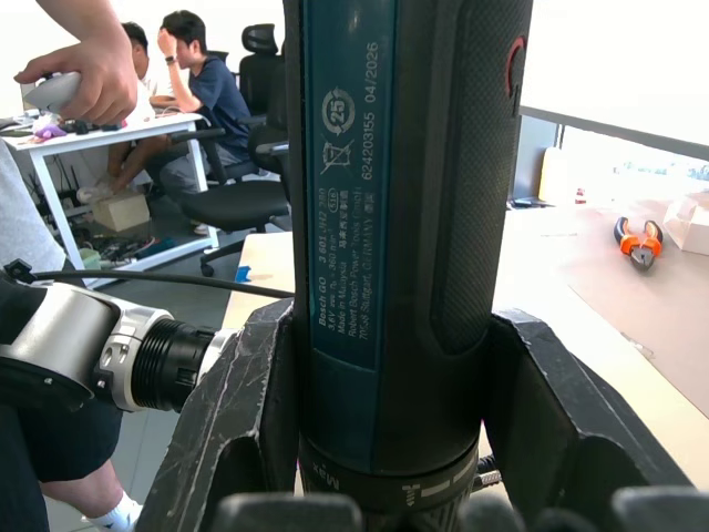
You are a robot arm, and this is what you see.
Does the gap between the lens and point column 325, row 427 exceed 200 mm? nope
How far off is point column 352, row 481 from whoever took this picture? 7.9 cm
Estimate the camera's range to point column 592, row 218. 68.8 cm
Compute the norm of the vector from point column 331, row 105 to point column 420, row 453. 6.0 cm
